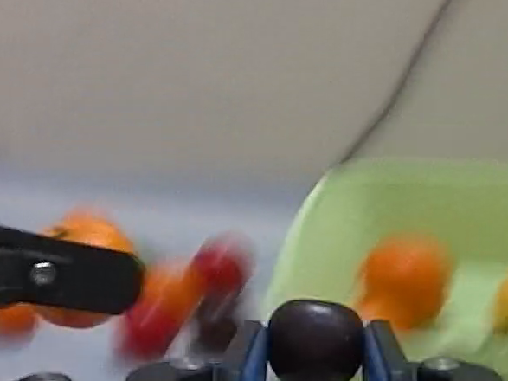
[request] Scanning the photo from the right edge inward, does the small orange near column 406, row 278 show up earlier than the small dark round fruit near column 315, row 334?
[reply] Yes.
[request] A tool is carried from the small orange near column 406, row 278 straight over to the small dark round fruit near column 315, row 334. Does it head left or right in the picture?
[reply] Left.
[request] If the camera were focused on the small dark round fruit near column 315, row 334, would switching to the small orange near column 406, row 278 mean focusing farther away?
[reply] Yes.
